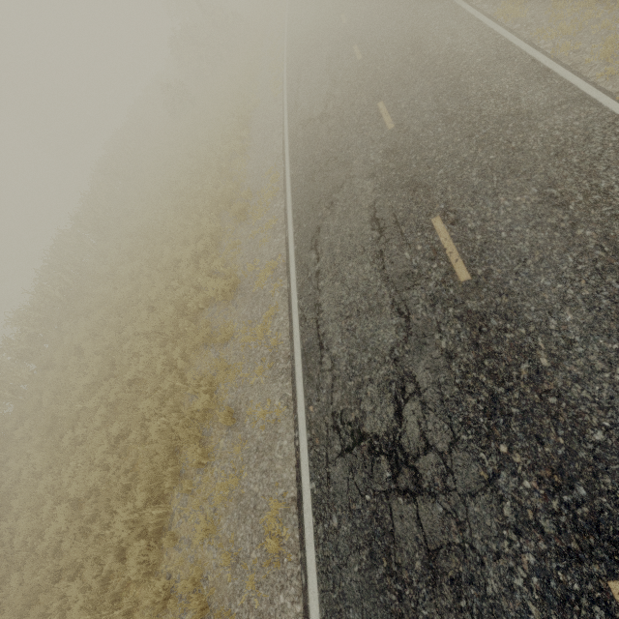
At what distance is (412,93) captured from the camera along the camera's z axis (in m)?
9.32

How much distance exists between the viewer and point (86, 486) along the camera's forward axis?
27.5 ft

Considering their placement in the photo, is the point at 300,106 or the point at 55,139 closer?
the point at 300,106

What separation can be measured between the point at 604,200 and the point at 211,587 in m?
9.38

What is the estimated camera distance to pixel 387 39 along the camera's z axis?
12023 mm

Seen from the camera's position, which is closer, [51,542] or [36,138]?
[51,542]

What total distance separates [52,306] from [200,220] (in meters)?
10.2

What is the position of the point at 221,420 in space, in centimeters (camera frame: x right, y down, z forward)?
(-196, 245, 685)

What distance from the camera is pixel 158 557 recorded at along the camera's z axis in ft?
20.8

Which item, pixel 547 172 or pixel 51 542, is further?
pixel 51 542

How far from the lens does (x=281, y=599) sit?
482 cm

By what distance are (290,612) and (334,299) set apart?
5.39 metres

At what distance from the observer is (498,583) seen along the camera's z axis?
11.7 feet

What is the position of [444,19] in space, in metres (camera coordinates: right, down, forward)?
(4.65, -9.99, 10.67)

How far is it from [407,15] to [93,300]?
17.5 meters

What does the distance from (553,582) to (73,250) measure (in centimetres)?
2353

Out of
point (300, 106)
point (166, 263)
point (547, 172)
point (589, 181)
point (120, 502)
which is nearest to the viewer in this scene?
point (589, 181)

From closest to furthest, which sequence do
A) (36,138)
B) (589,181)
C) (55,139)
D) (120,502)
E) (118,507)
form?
(589,181)
(120,502)
(118,507)
(36,138)
(55,139)

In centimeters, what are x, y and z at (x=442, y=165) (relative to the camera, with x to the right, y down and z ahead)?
(311, -335, 723)

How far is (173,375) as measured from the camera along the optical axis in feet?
28.6

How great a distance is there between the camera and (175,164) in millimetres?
18016
